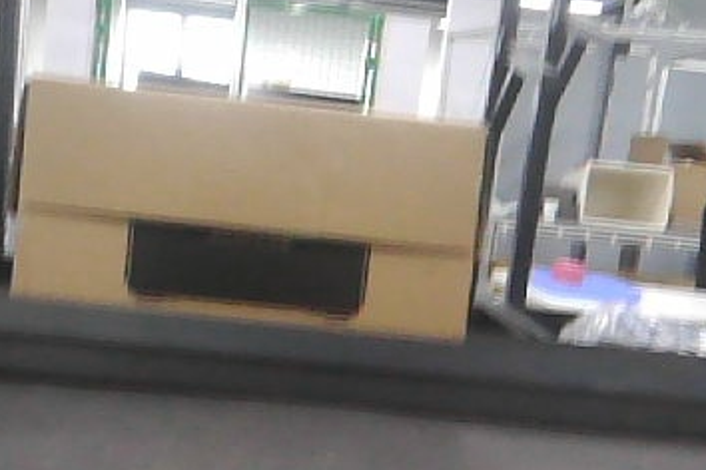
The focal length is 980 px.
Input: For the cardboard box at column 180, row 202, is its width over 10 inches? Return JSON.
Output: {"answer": false}
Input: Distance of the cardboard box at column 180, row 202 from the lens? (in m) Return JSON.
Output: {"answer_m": 0.929}
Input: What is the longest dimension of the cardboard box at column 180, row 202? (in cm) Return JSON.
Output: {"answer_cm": 43.0}
